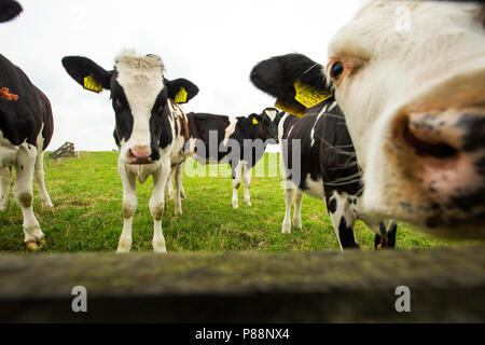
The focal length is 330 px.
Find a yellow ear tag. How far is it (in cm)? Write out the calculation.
Location: (309, 95)
Endpoints: (295, 91), (328, 98)
Apparent size = √((328 − 295)² + (98 − 91)²) = 34 px
True size ≈ 5.5 cm
Distance from the camera = focal length × true size / apparent size = 330 × 5.5 / 34 = 53.4 cm
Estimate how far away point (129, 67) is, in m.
0.693
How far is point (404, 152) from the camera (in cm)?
25.1
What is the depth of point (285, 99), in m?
0.585
